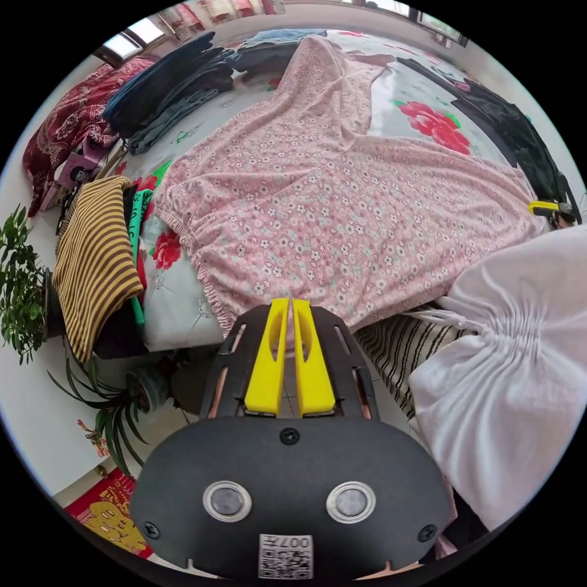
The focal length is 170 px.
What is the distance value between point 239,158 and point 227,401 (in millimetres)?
425

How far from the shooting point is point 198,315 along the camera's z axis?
0.306 metres

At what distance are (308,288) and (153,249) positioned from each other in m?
0.372

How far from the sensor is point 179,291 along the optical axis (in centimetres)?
31.0

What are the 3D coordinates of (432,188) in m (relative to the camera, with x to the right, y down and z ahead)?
(0.287, -0.221, 0.255)

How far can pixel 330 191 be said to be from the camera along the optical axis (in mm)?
281

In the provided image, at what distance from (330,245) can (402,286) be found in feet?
0.450

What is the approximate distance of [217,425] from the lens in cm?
4.6

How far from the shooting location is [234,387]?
64 millimetres

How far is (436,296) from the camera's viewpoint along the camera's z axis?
0.857 feet

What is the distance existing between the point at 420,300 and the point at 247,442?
325 mm

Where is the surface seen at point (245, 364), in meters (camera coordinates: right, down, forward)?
(-0.022, 0.032, 0.074)

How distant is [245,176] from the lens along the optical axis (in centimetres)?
28.4

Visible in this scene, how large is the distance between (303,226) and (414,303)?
234mm

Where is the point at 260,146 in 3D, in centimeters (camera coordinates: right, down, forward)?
(-7.3, -32.0, 30.0)

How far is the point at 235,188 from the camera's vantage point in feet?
0.925

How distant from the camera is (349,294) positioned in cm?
26.4
